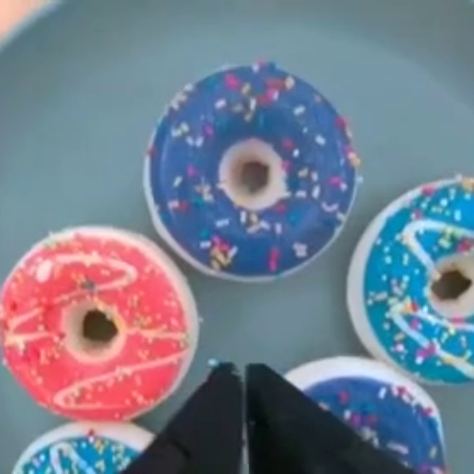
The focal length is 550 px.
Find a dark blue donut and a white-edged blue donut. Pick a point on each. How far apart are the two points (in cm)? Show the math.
Dark blue donut: pixel (249, 169), depth ≈ 12.3 cm
White-edged blue donut: pixel (382, 410), depth ≈ 12.3 cm
Offset in the image plane ≈ 6.1 cm
Depth offset = 12.3 - 12.3 = 0.0 cm
Distance = √(offset in the image plane² + depth offset²) = √(6.1² + 0.0²) = 6.1 cm
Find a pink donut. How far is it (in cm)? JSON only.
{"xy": [96, 321], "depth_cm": 13.4}
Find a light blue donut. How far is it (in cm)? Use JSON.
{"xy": [454, 282], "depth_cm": 13.1}
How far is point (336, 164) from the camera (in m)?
0.117
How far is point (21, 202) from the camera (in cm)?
13.5
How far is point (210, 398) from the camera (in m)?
0.089
